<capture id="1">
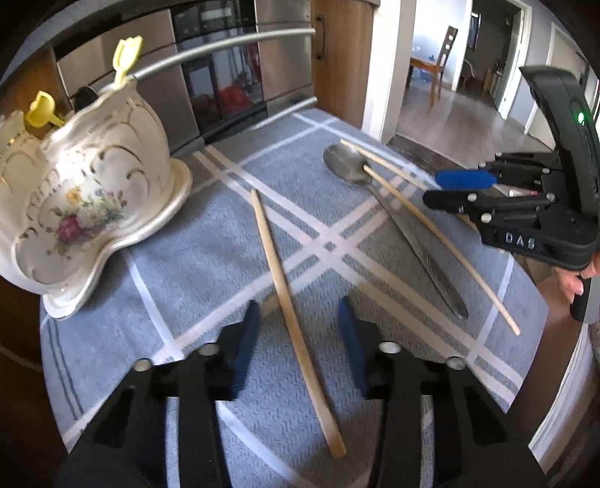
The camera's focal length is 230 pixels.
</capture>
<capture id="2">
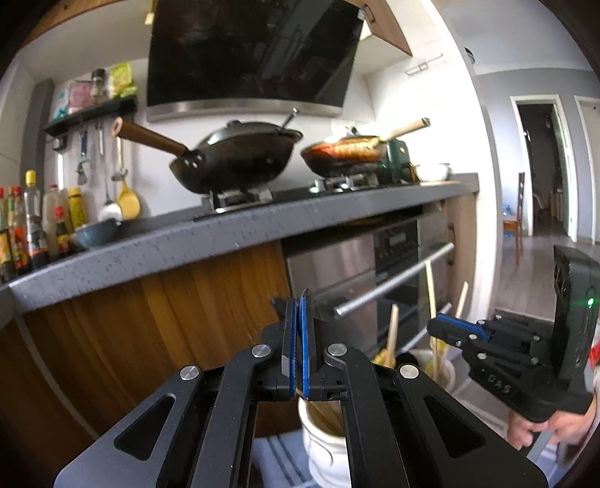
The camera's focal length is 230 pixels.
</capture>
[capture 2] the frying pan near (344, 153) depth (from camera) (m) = 0.667
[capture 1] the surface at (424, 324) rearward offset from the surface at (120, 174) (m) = 0.022
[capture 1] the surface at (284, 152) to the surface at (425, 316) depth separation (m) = 0.091
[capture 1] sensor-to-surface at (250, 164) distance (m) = 0.206
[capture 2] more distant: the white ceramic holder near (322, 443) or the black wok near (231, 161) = black wok
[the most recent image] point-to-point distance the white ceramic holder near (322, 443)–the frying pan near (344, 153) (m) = 0.706
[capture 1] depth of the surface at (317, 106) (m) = 0.657
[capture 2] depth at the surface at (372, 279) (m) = 0.481
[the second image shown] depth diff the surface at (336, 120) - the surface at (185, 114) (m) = 0.398
